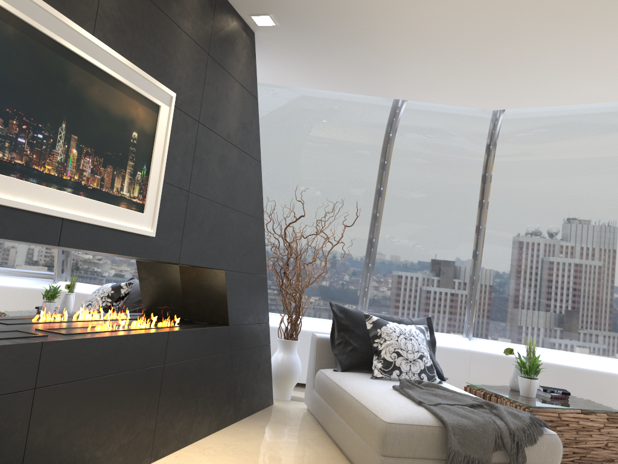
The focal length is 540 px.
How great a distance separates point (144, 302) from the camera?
3.53m

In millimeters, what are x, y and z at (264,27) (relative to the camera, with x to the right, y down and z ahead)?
(-316, -1457, 3817)

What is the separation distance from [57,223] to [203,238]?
1.25 meters

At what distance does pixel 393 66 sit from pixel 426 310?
10.6 feet

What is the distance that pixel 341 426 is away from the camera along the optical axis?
12.2 feet

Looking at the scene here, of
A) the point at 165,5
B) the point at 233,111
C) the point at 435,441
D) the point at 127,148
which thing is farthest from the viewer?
the point at 233,111

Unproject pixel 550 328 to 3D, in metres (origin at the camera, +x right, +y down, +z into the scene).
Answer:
(2.69, 1.08, 5.96)

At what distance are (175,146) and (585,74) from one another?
3025mm

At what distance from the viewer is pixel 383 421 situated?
10.1 feet

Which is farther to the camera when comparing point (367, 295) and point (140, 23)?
point (367, 295)

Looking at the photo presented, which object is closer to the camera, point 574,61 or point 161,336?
point 161,336

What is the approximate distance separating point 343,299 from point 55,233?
4.47 meters

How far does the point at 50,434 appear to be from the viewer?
2.33 m

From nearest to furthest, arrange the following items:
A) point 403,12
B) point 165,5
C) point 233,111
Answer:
1. point 165,5
2. point 403,12
3. point 233,111

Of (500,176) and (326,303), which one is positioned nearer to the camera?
(500,176)

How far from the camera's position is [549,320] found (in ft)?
19.5

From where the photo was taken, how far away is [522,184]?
5900mm

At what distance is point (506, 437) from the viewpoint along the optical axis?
3080 mm

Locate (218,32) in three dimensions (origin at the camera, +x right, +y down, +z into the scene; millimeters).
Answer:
(-579, -1268, 3412)

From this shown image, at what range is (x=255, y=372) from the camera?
14.6ft

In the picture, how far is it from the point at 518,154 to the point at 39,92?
504 cm

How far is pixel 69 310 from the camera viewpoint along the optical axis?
2.89m

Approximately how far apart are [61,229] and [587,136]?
5102mm
